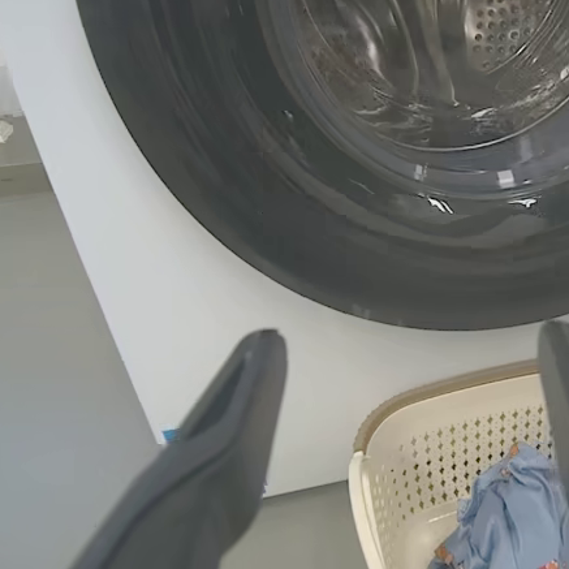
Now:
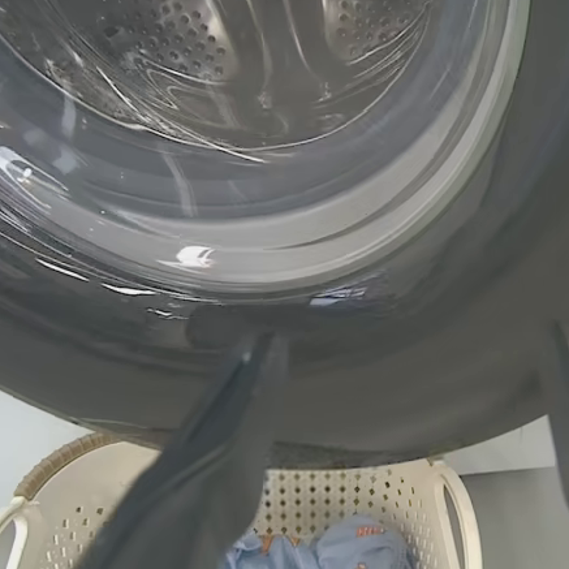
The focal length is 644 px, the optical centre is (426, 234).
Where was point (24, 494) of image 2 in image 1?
[361, 447]
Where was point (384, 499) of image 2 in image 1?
out of view
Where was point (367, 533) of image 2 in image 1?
out of view
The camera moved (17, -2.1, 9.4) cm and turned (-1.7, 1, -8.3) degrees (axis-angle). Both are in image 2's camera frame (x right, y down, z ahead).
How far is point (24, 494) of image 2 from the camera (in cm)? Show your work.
In image 1: (361, 447)
Lens distortion: too large to triangulate
Estimated depth ≈ 39.8 cm
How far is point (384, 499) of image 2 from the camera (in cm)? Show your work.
In image 1: out of view, so can't triangulate
Estimated depth ≈ 50.0 cm
